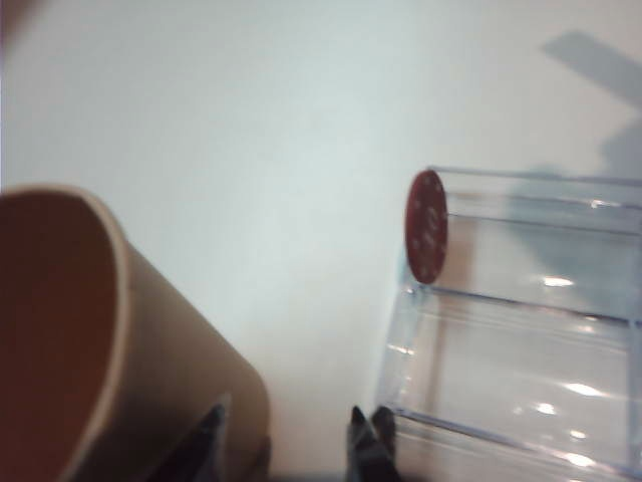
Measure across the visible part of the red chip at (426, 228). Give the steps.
Real size ≈ 3.7 cm
Edges: (426, 171), (426, 283)
Apparent size = 283 - 171 = 112 px
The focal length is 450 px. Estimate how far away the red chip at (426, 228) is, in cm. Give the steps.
Depth = focal length · real size / apparent size = 450 · 3.7 / 112 = 14.9 cm
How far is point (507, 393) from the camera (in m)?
0.144
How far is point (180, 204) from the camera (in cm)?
22.0
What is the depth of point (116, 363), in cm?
7.7
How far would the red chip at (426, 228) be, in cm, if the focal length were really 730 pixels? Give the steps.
Depth = focal length · real size / apparent size = 730 · 3.7 / 112 = 24.1 cm
